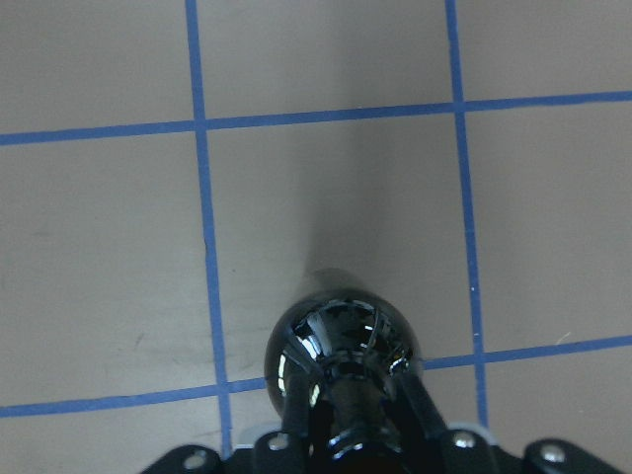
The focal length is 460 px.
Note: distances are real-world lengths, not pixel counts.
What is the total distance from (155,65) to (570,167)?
40.0 centimetres

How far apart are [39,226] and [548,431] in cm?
51.0

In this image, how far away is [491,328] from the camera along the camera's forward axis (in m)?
0.437

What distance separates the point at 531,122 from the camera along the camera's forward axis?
0.439m

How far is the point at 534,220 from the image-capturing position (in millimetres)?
440

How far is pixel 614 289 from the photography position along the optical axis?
448 millimetres

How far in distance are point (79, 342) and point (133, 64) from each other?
0.251m

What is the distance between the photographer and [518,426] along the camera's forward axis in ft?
1.445

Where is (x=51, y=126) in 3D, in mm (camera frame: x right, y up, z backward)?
(-234, 99, -401)

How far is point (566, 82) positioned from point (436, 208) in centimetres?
17.7

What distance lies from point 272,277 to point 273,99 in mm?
163

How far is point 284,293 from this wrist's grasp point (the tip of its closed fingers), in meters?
0.263

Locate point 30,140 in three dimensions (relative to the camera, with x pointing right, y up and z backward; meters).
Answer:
(-0.253, 0.086, -0.400)

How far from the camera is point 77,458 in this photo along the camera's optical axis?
1.330 feet

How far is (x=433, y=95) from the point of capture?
430 millimetres

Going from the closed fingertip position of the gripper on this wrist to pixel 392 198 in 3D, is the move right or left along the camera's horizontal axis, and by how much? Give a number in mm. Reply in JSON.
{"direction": "right", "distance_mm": 57}

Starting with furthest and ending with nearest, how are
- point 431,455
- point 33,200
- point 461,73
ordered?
point 461,73 > point 33,200 > point 431,455

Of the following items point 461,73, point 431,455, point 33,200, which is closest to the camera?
point 431,455

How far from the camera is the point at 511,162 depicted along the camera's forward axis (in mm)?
437

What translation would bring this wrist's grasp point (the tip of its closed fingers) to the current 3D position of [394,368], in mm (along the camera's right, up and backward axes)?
(20, 2, -37)

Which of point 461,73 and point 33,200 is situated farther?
point 461,73

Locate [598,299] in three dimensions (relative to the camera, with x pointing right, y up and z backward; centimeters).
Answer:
(27.4, -5.9, -44.7)

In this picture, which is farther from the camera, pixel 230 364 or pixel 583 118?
pixel 583 118

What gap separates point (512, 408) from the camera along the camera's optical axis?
44.0 centimetres

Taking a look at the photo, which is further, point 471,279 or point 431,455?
point 471,279

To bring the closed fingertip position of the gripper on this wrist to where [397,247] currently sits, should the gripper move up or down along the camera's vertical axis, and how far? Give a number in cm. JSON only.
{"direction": "up", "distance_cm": 5.0}

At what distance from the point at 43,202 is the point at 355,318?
329 millimetres
